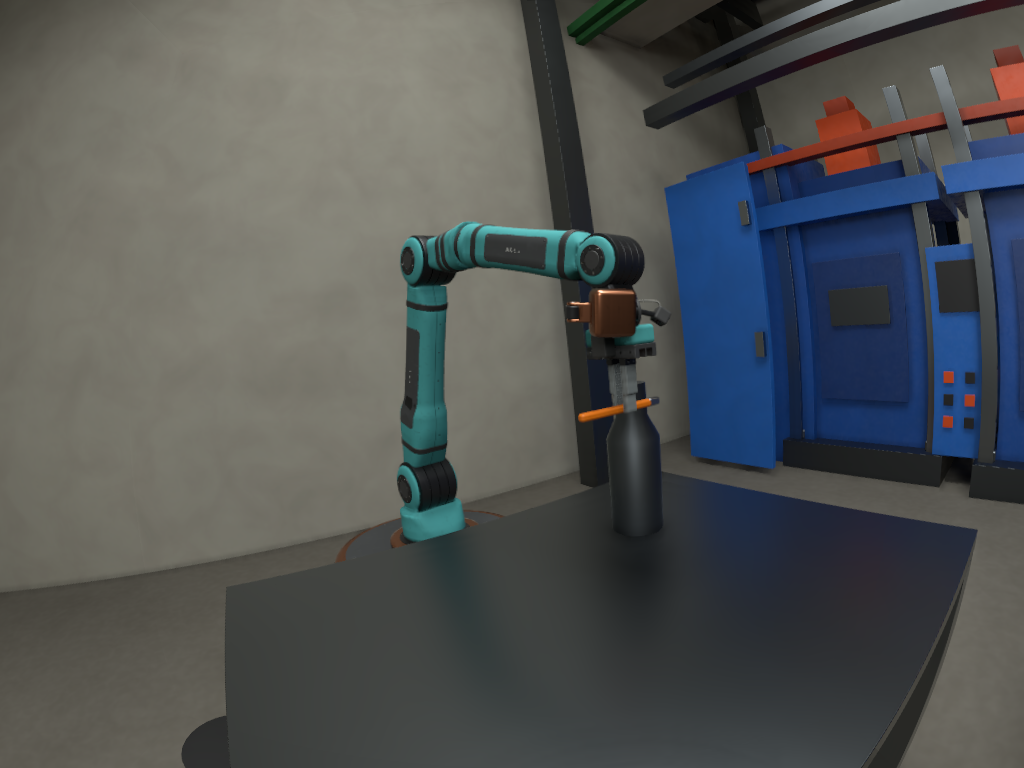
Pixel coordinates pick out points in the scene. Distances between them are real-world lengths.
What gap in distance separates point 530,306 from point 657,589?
2.725 meters

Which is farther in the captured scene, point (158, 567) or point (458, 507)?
point (158, 567)

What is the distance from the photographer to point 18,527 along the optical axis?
162.0cm

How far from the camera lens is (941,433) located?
6.278 feet

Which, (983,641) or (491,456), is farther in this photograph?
(491,456)

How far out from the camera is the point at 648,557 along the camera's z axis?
0.761 m

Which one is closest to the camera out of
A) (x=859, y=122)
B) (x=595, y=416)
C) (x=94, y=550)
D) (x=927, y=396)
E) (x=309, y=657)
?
(x=309, y=657)

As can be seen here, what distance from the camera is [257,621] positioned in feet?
2.075

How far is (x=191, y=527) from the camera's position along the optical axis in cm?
219.1

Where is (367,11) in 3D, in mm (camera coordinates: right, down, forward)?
(-983, -2533, 2545)

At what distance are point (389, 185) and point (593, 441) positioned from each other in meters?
2.014

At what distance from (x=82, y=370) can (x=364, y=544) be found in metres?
1.955

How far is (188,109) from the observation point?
2.061 metres

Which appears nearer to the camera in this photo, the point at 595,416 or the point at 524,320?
the point at 595,416

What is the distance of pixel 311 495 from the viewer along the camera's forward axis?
2549 mm

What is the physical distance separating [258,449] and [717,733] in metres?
2.579

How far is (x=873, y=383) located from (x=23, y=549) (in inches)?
196.44

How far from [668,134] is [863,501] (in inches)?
139.15

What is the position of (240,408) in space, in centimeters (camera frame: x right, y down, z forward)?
(-145.7, 13.2, 234.4)

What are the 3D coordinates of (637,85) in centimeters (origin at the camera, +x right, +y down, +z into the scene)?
(114.5, -272.4, 378.5)

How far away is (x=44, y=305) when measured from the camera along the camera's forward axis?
5.662 ft

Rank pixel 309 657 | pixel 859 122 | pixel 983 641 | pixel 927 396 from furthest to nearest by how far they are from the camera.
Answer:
pixel 859 122, pixel 927 396, pixel 983 641, pixel 309 657

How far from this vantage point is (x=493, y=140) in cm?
307.0
